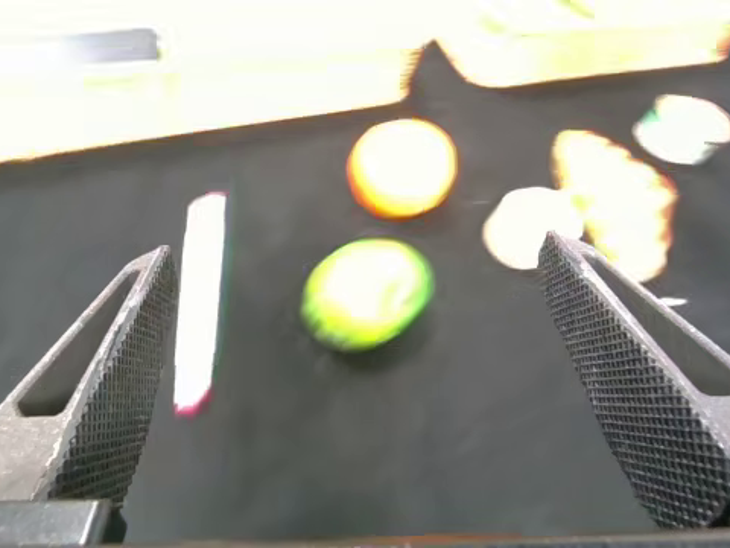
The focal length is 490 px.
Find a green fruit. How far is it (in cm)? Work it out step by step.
Pixel: (367, 294)
Edges: (318, 339), (411, 247)
Span in pixels = √((411 − 318)² + (339 − 247)²) = 131 px
Physical span ≈ 8.2 cm
Depth = focal length × physical span / span in pixels = 490 × 8.2 / 131 = 30.7 cm
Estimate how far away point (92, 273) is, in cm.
31.9
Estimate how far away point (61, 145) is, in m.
0.36
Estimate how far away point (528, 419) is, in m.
0.32
